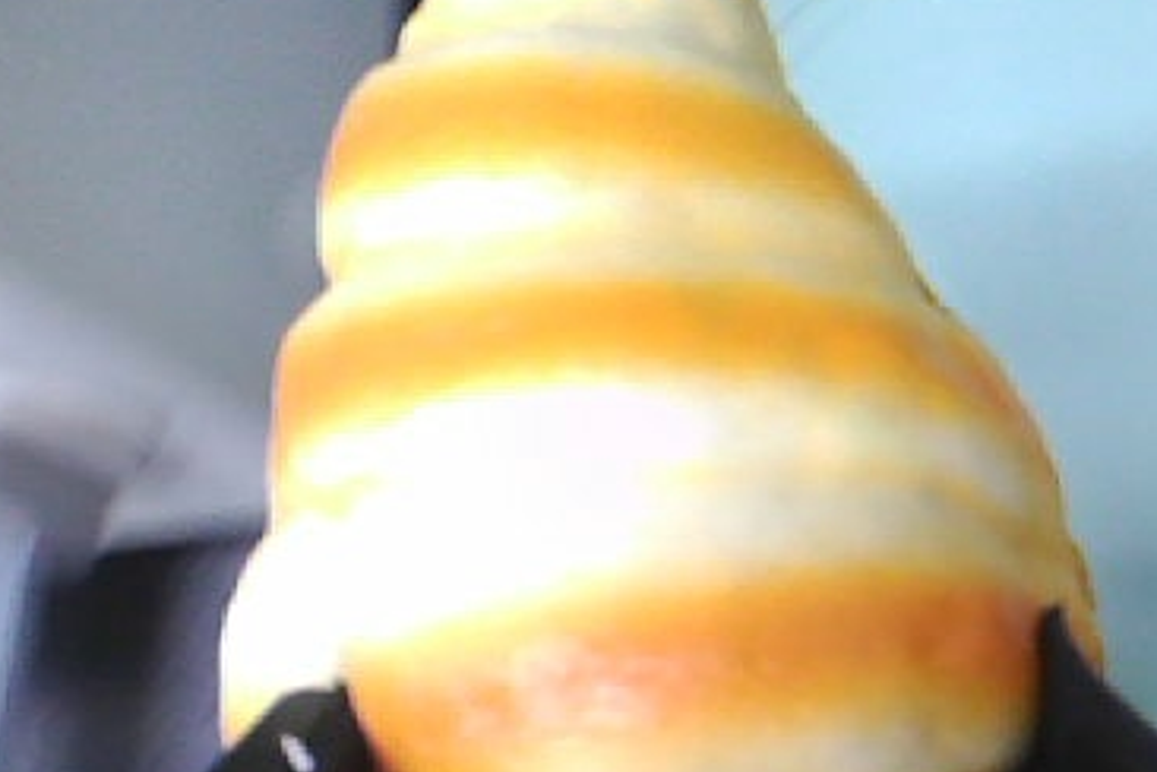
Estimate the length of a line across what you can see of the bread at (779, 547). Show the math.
Actual span ≈ 6.6 cm
Opposite edges: (273, 470), (1089, 594)
Span in the image = √((1089 − 273)² + (594 − 470)²) = 825 px
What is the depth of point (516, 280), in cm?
12.0
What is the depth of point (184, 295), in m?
0.23
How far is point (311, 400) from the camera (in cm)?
12.4
